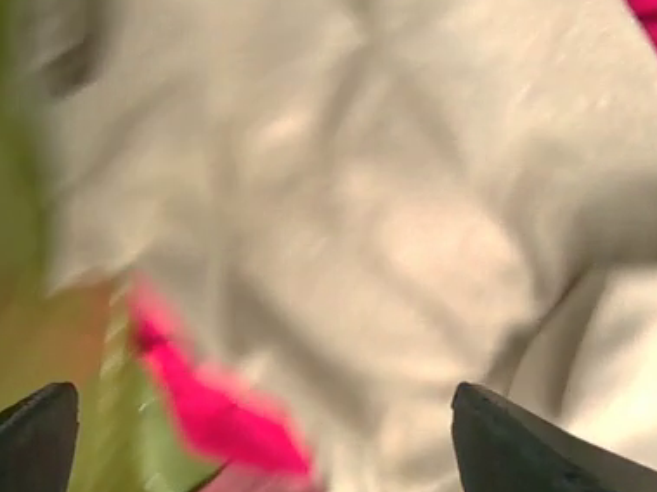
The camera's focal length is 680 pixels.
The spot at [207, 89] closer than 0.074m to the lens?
No.
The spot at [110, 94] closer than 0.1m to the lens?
No.
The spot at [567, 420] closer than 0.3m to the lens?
Yes.
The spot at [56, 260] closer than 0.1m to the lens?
No.
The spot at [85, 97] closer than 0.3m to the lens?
Yes.
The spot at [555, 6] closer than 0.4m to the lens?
Yes.
